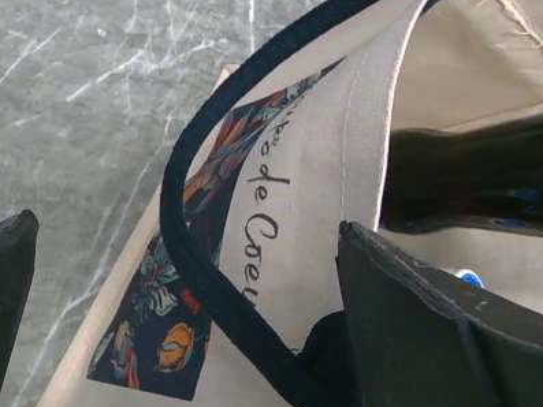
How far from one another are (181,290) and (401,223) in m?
0.120

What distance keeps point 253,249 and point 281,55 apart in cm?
11.1

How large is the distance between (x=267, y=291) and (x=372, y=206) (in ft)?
0.172

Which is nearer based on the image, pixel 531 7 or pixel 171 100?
pixel 531 7

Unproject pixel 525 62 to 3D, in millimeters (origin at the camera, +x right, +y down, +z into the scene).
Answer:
(159, -89, 349)

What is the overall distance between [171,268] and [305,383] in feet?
0.465

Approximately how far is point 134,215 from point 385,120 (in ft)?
0.854

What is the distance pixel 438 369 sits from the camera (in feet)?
0.292

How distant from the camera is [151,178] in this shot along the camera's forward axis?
414 mm

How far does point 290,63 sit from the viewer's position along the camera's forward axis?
0.282m

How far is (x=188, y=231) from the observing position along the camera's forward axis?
256 millimetres

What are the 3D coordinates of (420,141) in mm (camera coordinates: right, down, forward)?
(74, -32, 278)

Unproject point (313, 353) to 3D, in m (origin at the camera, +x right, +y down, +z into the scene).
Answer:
(0.012, 0.045, 0.166)

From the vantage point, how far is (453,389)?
8.4cm

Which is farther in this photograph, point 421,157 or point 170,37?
point 170,37

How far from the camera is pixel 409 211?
0.921ft

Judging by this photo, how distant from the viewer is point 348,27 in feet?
0.872

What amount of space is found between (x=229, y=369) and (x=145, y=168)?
22.8cm

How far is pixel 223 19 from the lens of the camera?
48.5 centimetres

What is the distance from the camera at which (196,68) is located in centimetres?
45.6

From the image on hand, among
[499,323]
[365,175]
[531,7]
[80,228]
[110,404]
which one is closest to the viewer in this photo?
[499,323]

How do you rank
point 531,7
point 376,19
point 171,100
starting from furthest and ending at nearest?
point 171,100, point 531,7, point 376,19
